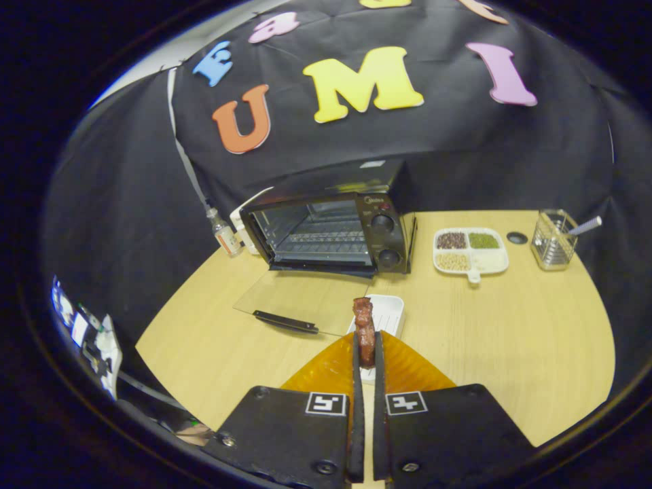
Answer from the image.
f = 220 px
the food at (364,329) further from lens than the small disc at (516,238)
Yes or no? No
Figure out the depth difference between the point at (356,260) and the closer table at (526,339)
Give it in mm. Around 244 millimeters
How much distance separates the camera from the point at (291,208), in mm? Around 580 millimeters
